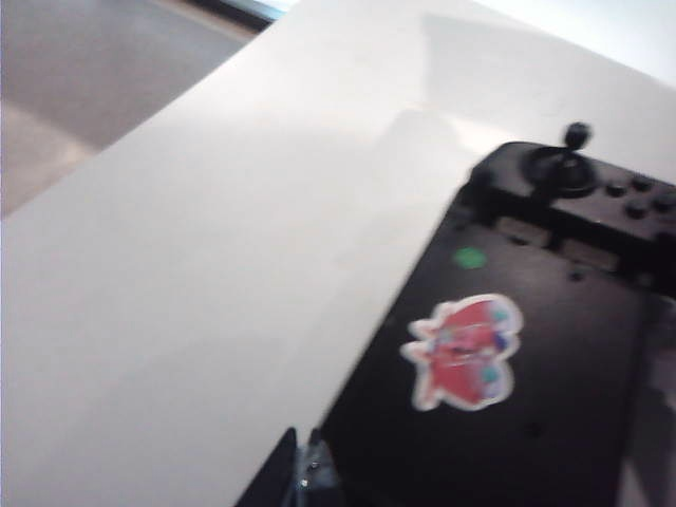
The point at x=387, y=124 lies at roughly 10.5 inches from the camera.
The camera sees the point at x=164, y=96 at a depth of 52.0 inches.
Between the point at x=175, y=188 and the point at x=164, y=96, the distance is 49.4 inches.
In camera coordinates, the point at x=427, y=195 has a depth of 9.4 inches.
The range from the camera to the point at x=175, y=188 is 8.4 inches.
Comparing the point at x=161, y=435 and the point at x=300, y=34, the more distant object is the point at x=300, y=34.
